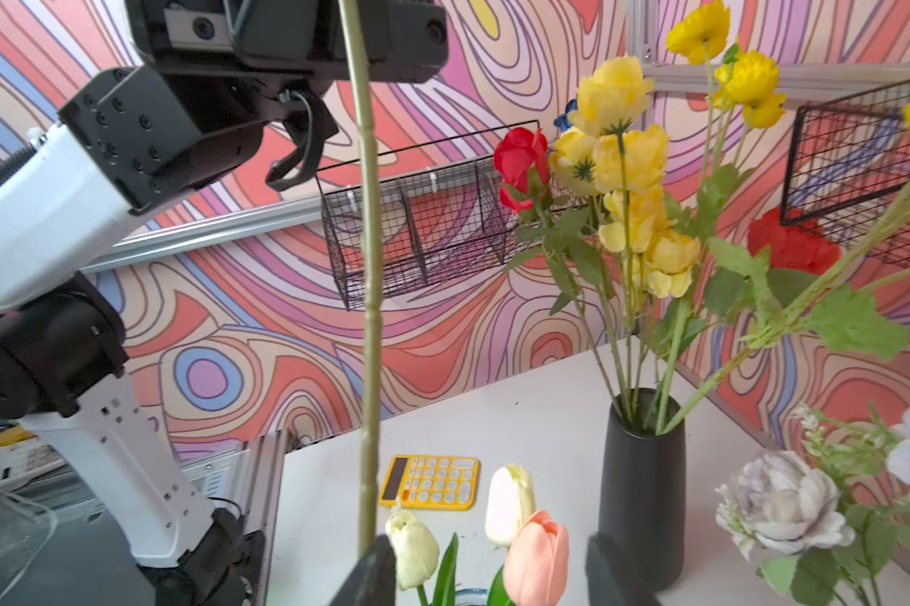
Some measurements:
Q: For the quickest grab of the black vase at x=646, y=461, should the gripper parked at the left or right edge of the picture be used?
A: Right
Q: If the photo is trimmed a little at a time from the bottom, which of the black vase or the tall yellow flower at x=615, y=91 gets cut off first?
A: The black vase
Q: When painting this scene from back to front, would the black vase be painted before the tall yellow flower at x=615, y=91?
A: Yes
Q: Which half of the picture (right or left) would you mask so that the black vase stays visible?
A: Left
